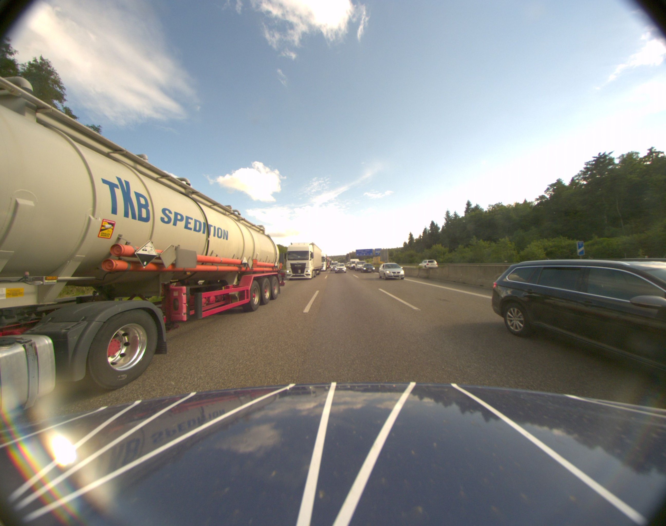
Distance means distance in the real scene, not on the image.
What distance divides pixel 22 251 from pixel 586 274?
6.91 meters

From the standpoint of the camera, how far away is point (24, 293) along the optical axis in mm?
2659

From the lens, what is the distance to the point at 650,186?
57127 millimetres

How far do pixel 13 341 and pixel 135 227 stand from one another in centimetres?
180

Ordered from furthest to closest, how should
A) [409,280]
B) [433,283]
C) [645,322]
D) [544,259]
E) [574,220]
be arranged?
[574,220] > [544,259] > [409,280] > [433,283] > [645,322]

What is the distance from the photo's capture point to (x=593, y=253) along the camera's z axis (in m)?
32.4

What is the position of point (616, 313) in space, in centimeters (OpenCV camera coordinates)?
(329, 56, 273)

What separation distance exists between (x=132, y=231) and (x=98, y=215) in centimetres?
51

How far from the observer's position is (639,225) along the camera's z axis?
49.6 meters

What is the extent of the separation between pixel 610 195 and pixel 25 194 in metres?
87.5

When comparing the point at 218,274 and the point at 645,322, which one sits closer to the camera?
the point at 645,322

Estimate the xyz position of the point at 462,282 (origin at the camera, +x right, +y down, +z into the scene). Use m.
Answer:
(8.15, 1.10, 14.89)

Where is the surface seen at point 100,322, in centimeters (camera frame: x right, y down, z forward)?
(-285, 69, 285)

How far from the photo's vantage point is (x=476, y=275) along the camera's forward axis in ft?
44.8

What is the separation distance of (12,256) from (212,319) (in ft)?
10.6

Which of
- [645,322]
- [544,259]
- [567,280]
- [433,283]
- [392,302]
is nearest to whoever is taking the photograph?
[645,322]

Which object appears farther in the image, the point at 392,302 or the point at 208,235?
the point at 392,302

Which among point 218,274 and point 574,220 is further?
point 574,220

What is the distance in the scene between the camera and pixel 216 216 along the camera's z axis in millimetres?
7226

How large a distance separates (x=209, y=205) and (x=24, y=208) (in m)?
4.16

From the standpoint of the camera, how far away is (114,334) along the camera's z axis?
2.96 m

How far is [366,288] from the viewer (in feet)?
48.9

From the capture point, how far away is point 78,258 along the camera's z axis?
112 inches
